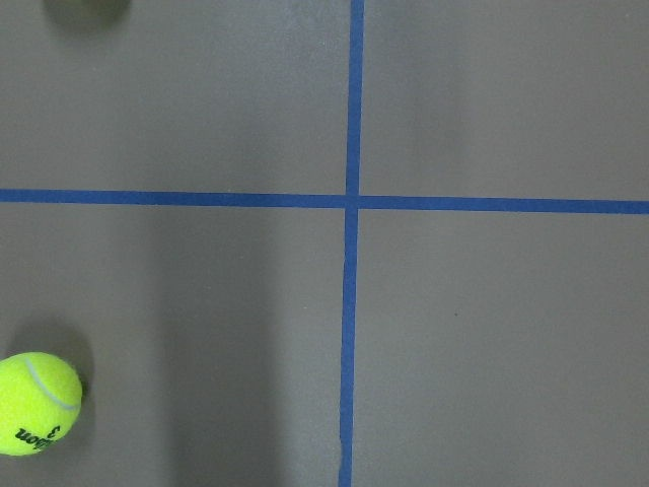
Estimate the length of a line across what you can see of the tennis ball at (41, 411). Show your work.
True span ≈ 6.5 cm
Opposite edges: (41, 352), (41, 450)
Apparent span = 450 − 352 = 98 px
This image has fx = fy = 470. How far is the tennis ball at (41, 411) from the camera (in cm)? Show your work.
Distance from the camera = focal length × true span / apparent span = 470 × 6.5 / 98 = 31.2 cm
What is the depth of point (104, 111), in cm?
35.6
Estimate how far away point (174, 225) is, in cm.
35.8
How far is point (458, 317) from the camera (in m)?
0.358
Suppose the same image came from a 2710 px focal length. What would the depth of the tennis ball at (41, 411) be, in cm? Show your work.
Distance from the camera = focal length × true span / apparent span = 2710 × 6.5 / 98 = 179.7 cm
